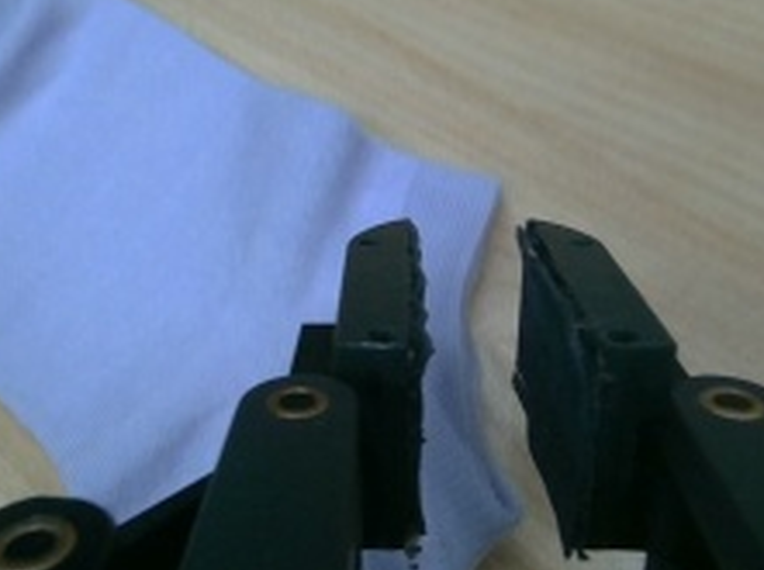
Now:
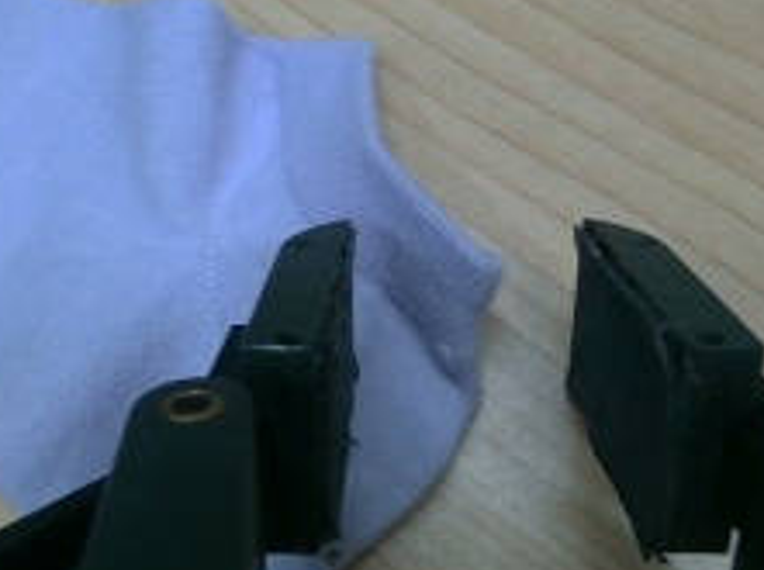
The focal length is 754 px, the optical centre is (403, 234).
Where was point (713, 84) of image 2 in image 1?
out of view
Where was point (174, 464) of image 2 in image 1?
on the gripper
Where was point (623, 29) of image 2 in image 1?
out of view
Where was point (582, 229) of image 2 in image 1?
on the gripper
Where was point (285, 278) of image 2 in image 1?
on the gripper
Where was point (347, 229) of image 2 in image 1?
on the gripper
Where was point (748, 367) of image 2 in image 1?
on the gripper
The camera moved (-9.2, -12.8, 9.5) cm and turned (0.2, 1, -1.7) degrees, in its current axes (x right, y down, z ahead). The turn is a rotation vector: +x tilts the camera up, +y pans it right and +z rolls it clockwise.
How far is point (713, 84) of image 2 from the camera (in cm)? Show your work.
Same point in image 1: out of view, so can't triangulate
Estimated depth ≈ 13.3 cm
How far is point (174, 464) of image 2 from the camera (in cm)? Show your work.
Same point in image 1: it moves with the camera, so can't triangulate
Estimated depth ≈ 5.9 cm
